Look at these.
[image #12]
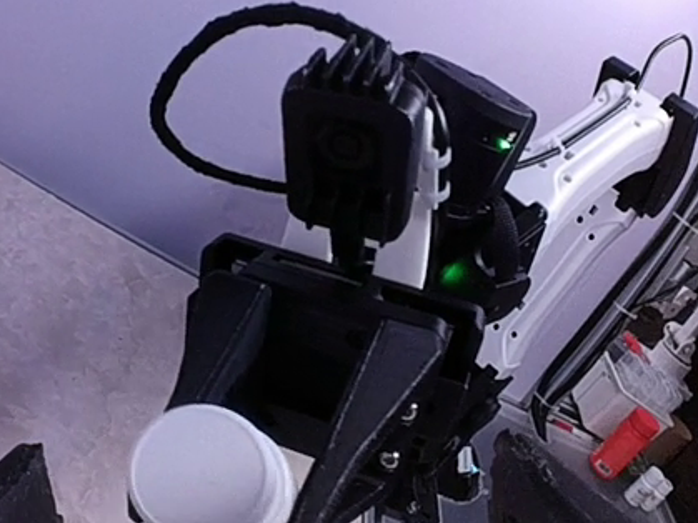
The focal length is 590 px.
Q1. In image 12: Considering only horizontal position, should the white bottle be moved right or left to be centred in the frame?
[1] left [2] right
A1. 2

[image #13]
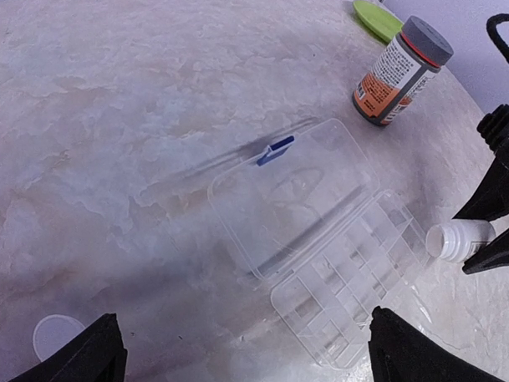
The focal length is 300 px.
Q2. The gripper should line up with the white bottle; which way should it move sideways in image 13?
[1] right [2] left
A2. 1

